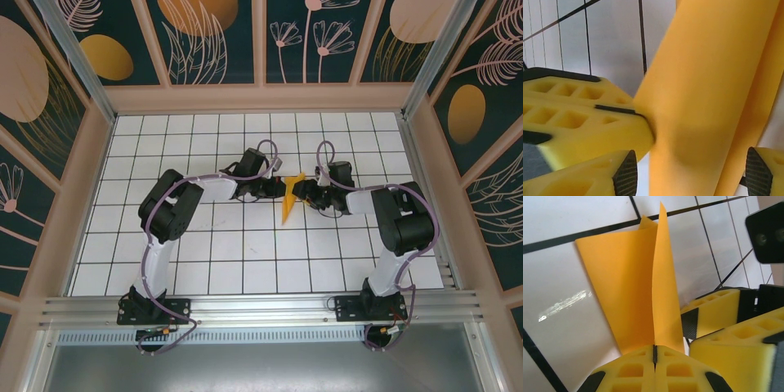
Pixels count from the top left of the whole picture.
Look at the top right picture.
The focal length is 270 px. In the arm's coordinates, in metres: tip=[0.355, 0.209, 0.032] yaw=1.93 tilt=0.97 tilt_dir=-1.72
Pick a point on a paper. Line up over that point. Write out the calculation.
Paper: pixel (741, 35)
Where the gripper would land: (693, 162)
Gap right in the picture ~ 0.018 m
Gap up in the picture ~ 0.043 m
Picture right, in the arm's axes = (cos(yaw), sin(yaw)) = (cos(1.93), sin(1.93)) = (-0.352, 0.936)
Picture up, in the arm's axes = (-sin(yaw), cos(yaw)) = (-0.936, -0.352)
Move = gap right * picture right + gap up * picture up = 0.018 * (-0.352, 0.936) + 0.043 * (-0.936, -0.352) = (-0.047, 0.002) m
Target = tip + move = (0.355, 0.209) + (-0.047, 0.002) = (0.308, 0.211) m
Length of the move = sqrt((-0.047)**2 + 0.002**2) = 0.047 m
Lined up before moving (within 0.02 m)? 0.047 >= 0.02, so no
